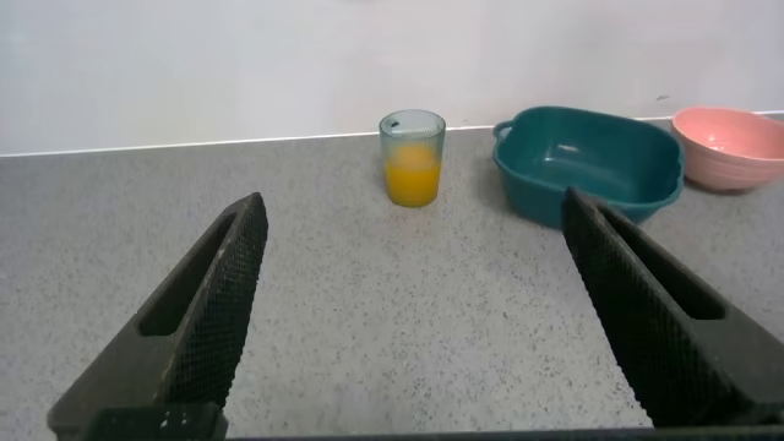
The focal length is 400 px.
Would you mind estimating how wide the orange-yellow liquid is?
Answer:
2.7 inches
Estimate the camera's range to the orange-yellow liquid.
Answer:
19.7 inches
